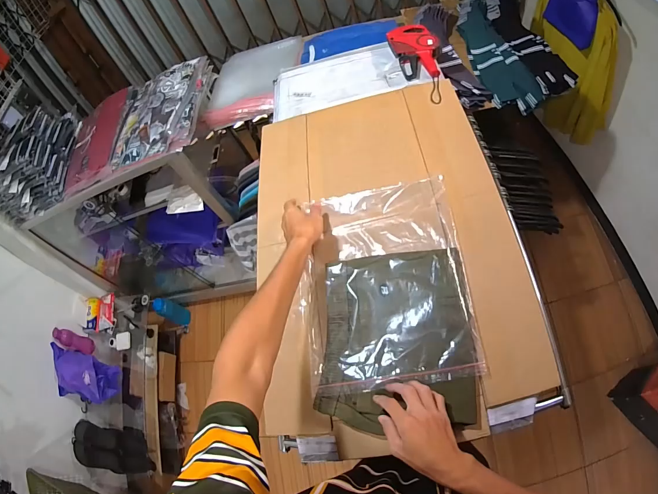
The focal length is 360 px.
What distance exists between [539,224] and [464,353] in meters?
0.519

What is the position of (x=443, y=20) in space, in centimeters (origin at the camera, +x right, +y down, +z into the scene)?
(36.8, -76.8, 99.2)

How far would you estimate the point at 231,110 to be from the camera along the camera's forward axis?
1.073m

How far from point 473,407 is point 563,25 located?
1357 millimetres

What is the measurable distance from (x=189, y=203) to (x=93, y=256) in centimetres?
104.8

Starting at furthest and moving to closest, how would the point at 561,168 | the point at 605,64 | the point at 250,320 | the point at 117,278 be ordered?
the point at 117,278
the point at 561,168
the point at 605,64
the point at 250,320

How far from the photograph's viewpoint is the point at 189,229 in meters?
1.487

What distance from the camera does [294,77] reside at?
977 millimetres

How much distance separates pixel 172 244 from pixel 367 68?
1.128m

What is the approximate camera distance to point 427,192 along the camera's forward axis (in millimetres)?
670

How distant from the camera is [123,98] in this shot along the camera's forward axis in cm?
101.4

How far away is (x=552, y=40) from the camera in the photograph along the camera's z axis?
1064 mm

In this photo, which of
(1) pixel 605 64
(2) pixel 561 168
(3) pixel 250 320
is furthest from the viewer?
(2) pixel 561 168

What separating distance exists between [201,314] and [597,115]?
216.1 cm

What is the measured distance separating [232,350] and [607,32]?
141.5 cm

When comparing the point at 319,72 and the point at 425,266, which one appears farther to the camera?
the point at 319,72

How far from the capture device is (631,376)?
40.22 inches

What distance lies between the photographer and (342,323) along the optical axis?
1.952 ft

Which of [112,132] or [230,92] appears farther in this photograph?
[230,92]

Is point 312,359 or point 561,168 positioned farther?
point 561,168

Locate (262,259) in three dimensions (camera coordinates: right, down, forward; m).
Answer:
(-0.138, 0.026, 0.729)

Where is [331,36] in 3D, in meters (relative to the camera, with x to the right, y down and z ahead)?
(-0.015, -0.773, 1.164)

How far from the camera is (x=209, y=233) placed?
1.486 metres
